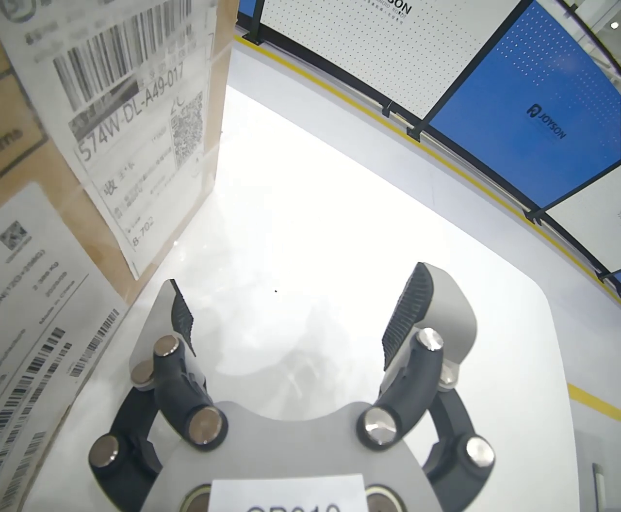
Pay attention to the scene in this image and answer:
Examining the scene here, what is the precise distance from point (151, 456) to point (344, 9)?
7.349 ft

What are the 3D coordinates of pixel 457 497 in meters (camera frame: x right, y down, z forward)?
(0.038, 0.061, 0.054)

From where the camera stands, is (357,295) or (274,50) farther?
(274,50)

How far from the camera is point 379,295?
205 mm

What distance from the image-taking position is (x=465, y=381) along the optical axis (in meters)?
0.19

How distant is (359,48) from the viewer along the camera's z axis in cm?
162.1

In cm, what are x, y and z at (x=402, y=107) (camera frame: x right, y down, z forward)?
(79.7, -119.7, 184.9)

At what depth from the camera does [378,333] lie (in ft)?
0.61

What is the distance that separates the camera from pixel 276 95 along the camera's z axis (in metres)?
1.43

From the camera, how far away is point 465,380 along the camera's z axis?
19.5 cm

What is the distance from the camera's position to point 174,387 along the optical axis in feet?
0.23

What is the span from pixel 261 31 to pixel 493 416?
241.3 cm

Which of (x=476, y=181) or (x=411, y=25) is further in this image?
(x=476, y=181)

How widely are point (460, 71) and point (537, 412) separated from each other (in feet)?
7.16

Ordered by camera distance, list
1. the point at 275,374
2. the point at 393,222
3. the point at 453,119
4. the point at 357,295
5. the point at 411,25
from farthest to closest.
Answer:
the point at 453,119 → the point at 411,25 → the point at 393,222 → the point at 357,295 → the point at 275,374

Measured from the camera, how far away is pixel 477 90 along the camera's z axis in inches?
63.60

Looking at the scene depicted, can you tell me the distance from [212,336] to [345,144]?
1526mm

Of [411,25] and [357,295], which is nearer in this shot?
[357,295]

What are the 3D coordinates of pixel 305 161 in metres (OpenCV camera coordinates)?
(0.000, -0.100, 0.254)

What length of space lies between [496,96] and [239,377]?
94.90 inches

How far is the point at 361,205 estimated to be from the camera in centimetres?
25.2

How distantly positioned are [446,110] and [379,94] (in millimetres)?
544

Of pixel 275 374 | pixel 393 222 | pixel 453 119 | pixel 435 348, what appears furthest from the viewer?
pixel 453 119
